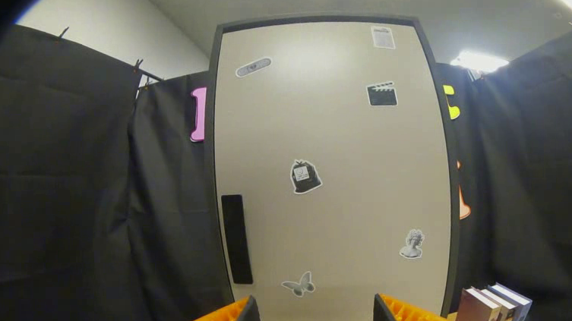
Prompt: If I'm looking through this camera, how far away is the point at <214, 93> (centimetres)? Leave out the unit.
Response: 37.8

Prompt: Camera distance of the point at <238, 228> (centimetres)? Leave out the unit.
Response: 33.9

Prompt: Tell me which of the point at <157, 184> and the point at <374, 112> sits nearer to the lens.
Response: point at <374, 112>

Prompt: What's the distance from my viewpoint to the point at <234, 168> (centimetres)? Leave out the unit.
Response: 35.3

